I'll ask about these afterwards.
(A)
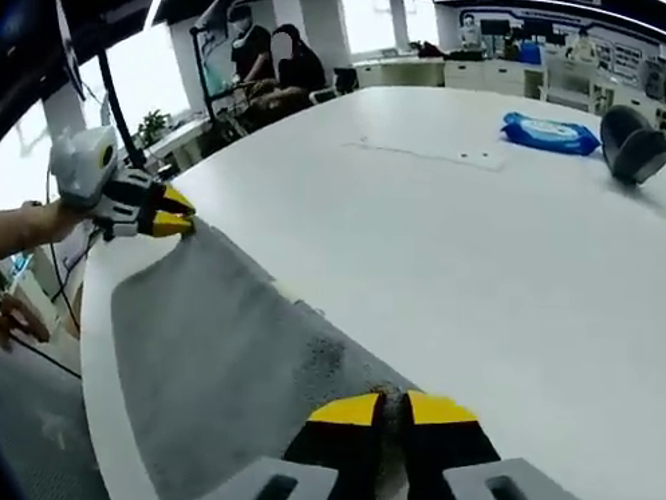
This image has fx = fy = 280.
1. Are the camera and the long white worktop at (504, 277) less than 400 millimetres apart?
Yes
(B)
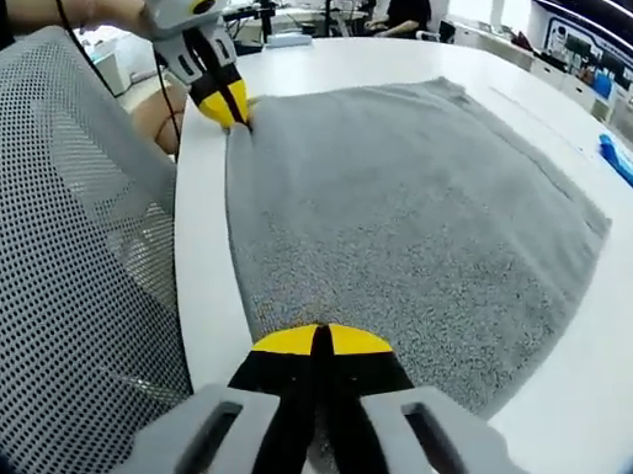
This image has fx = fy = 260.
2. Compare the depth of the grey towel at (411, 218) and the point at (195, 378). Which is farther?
The grey towel at (411, 218)
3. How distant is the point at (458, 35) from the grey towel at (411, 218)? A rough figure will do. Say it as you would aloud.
Three thousand five hundred forty-five millimetres
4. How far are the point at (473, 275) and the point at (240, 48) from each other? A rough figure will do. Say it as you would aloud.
Six hundred forty-six millimetres
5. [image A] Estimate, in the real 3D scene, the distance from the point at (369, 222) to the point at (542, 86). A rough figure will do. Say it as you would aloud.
Two thousand five hundred fourteen millimetres
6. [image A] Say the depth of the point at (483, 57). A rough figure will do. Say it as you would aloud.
Two thousand fourteen millimetres
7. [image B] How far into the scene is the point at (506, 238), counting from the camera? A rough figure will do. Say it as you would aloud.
One hundred fifty-six millimetres
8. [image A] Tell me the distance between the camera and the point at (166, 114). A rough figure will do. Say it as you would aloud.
Two thousand five hundred ninety-four millimetres
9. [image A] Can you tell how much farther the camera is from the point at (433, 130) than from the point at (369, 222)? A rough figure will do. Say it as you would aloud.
One hundred eighty-four millimetres
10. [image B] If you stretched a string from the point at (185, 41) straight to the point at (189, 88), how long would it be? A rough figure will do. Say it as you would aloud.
Fifty-five millimetres
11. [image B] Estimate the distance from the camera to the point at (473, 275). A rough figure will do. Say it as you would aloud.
One hundred forty-one millimetres
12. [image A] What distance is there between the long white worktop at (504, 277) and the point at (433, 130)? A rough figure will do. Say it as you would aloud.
Three hundred seventy-six millimetres
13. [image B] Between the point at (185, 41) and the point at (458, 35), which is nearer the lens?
The point at (185, 41)
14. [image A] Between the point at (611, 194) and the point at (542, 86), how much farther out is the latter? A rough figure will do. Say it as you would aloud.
One thousand three hundred sixty-seven millimetres
